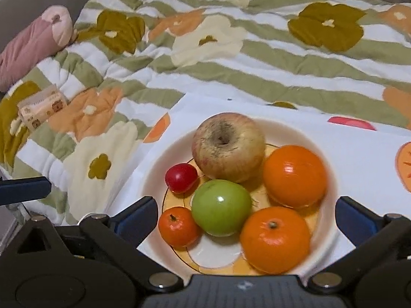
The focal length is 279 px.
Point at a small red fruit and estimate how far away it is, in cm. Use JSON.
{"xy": [180, 177], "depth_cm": 28.0}
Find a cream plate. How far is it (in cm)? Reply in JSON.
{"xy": [156, 165], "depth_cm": 28.8}
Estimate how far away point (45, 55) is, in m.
0.779
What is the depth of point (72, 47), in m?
0.847
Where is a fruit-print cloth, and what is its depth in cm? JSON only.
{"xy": [369, 157], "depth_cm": 30.3}
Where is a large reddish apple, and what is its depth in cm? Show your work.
Position in the image: (228, 146)
Edges: (192, 140), (264, 152)
Size in the image = sqrt((264 - 192)^2 + (152 - 140)^2) = 73 px
Physical size ≈ 7.1 cm
Depth = focal length * physical size / size in the image = 279 * 7.1 / 73 = 27.1 cm
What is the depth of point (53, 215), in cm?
59.6
